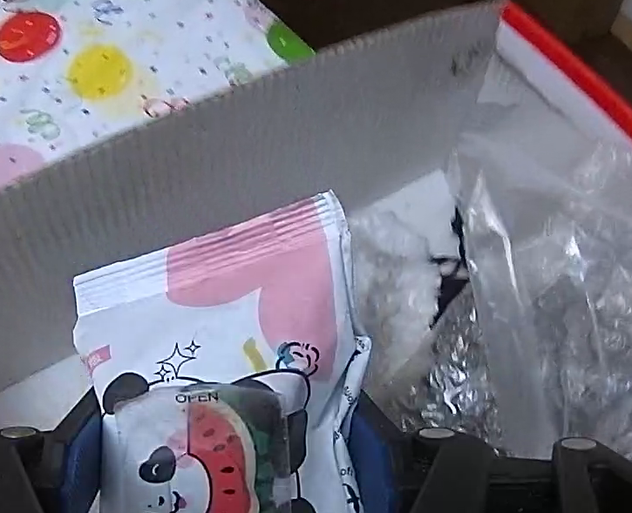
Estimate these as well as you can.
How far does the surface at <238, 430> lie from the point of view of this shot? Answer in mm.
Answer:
121 mm
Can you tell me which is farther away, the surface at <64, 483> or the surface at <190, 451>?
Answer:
the surface at <190, 451>
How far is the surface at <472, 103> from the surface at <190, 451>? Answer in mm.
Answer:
230 mm
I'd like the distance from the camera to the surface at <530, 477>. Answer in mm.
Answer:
91 mm
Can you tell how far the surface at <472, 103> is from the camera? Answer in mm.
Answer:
296 mm
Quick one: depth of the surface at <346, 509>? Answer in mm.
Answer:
123 mm
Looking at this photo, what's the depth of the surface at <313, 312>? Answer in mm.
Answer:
138 mm
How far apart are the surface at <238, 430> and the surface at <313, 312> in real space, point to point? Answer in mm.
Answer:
30 mm
